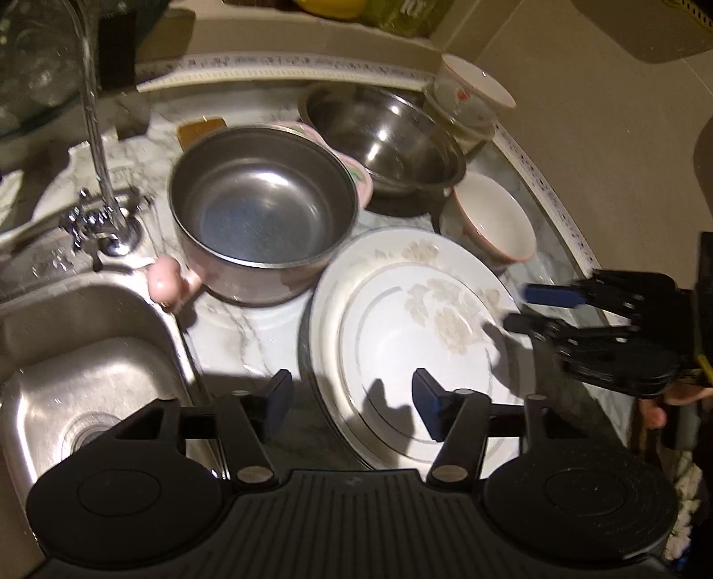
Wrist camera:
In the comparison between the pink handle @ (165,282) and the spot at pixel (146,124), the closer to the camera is the pink handle @ (165,282).
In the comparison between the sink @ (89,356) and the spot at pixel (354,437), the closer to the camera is the spot at pixel (354,437).
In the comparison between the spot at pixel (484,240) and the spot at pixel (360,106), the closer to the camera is the spot at pixel (484,240).
